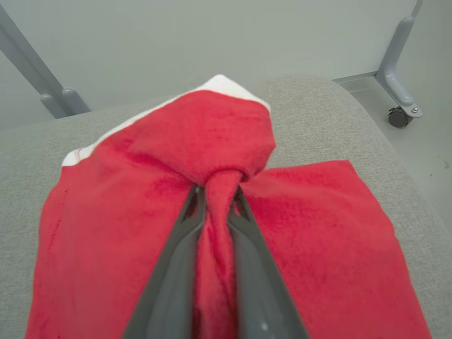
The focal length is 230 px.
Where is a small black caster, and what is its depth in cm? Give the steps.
Pixel: (399, 119)
Edge pixels: (389, 110), (406, 125)
Span in pixels = √((406 − 389)² + (125 − 110)²) = 23 px
Actual span ≈ 6.7 cm
Depth = focal length × actual span ÷ span in pixels = 230 × 6.7 ÷ 23 = 67.0 cm
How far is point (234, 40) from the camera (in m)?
0.593
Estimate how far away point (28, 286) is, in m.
0.207
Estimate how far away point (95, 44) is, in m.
0.559
